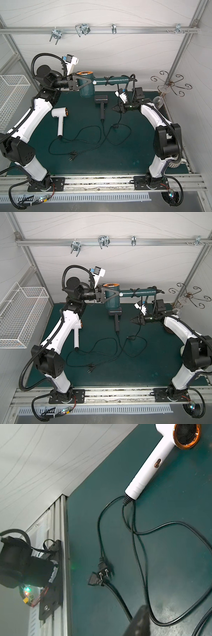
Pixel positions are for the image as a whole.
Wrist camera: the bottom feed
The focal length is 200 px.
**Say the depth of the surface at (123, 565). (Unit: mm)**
I'd estimate 463 mm.

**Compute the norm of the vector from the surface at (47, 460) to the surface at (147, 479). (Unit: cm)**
It's about 40.8 cm.

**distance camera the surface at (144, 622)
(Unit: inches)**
3.7 in.

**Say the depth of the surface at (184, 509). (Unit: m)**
It's about 0.387 m away.

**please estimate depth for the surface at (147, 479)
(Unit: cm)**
Roughly 48.8 cm from the viewpoint.

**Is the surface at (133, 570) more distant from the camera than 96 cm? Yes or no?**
no

